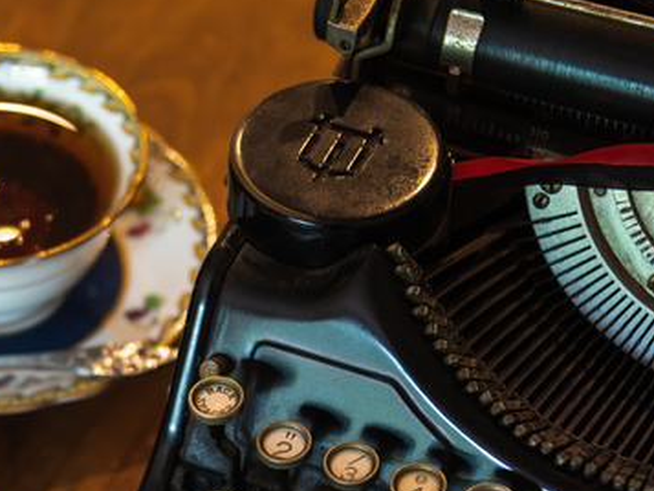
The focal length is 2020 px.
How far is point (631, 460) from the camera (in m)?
0.54
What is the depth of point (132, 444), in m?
0.64
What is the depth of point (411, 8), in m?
0.56
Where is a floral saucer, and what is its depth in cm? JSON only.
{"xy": [88, 316], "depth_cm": 65.4}
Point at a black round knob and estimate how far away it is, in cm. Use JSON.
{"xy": [337, 173], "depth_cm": 54.4}
